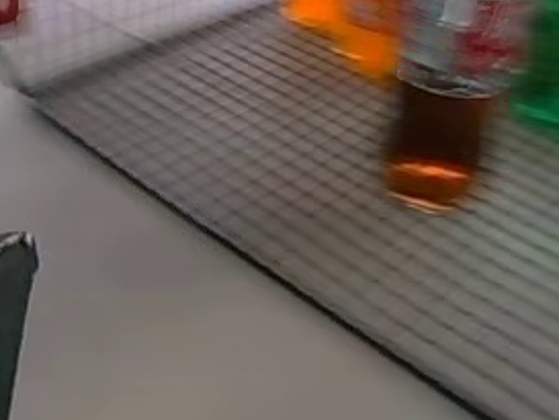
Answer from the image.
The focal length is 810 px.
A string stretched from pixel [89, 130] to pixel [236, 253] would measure 116 mm.
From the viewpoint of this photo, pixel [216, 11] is 521 mm away.
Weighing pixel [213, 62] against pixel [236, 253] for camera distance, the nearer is pixel [236, 253].
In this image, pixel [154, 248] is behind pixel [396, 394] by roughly 53 mm.
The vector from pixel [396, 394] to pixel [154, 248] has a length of 119 mm.
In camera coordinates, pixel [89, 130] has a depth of 409 mm.
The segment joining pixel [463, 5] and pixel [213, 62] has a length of 191 mm.
